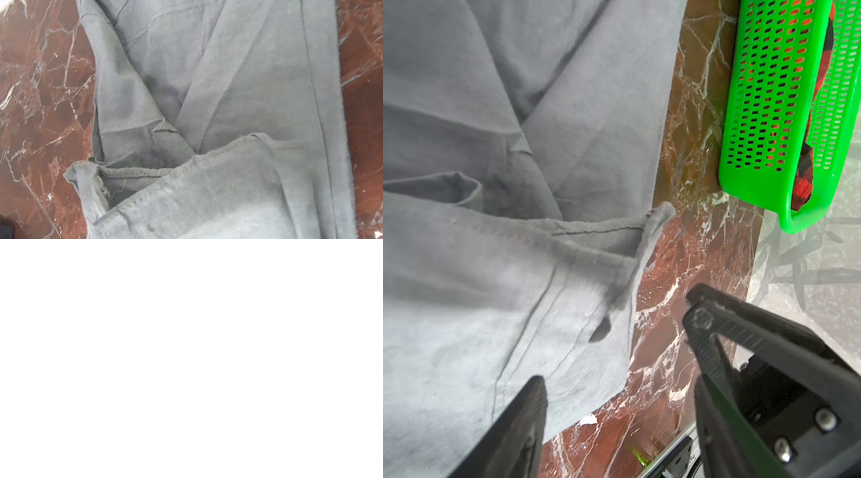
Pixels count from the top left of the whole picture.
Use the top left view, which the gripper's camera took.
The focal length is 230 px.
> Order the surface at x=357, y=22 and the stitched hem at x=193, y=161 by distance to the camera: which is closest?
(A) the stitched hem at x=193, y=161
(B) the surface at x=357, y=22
(A)
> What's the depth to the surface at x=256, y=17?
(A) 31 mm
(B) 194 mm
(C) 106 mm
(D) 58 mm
(B)
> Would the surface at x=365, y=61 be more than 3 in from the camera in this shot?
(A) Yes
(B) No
(A)
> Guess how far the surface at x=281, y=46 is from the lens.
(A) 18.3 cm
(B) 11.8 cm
(A)
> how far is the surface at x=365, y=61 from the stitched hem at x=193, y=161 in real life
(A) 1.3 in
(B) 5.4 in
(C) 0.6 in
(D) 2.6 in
(B)
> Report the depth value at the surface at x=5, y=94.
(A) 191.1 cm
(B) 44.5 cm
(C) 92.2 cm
(B)
